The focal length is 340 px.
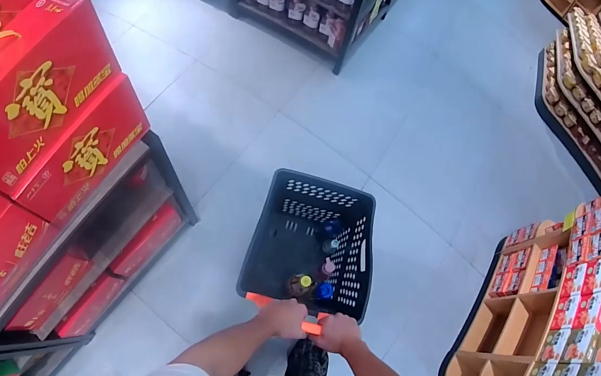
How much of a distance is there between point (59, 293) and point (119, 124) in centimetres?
60.6

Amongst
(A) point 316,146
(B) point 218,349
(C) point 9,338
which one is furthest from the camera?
(A) point 316,146

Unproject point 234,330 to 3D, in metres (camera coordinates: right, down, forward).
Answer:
(-0.102, 0.241, 0.528)

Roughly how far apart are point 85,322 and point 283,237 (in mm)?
936

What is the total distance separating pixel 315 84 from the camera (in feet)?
6.409

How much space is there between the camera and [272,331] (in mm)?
589

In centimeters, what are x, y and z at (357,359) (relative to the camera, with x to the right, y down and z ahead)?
(12.7, 32.2, 58.3)

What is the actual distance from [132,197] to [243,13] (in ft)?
5.381

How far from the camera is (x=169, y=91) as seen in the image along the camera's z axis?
5.980ft

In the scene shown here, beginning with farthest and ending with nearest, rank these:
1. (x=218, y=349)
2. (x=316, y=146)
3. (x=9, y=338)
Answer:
(x=316, y=146) → (x=9, y=338) → (x=218, y=349)

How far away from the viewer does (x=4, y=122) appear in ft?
1.181

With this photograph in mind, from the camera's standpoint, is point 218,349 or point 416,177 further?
point 416,177

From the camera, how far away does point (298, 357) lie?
120.4 cm

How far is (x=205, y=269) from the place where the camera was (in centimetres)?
141.8

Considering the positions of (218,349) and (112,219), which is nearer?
(218,349)

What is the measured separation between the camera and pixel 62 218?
2.017 feet

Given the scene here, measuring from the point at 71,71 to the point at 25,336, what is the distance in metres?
0.930

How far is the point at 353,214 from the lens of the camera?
1.274 meters

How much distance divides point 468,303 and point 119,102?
1.796m

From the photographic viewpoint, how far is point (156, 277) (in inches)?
55.35

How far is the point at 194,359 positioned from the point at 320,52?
206.3 centimetres

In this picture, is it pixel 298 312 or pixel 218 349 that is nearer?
pixel 218 349

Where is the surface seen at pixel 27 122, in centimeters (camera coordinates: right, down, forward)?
(-43.8, -11.3, 41.0)
